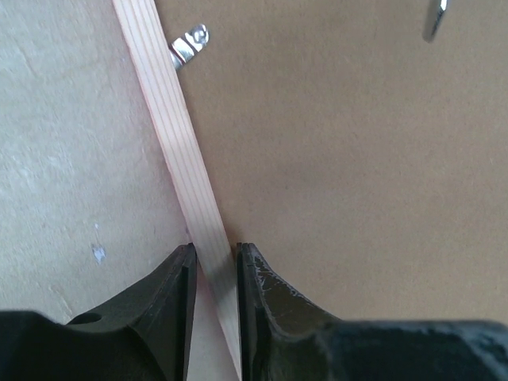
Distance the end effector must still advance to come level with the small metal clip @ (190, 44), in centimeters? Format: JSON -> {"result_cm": 5.4}
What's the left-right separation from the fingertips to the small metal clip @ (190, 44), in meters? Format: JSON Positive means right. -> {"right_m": -0.011}
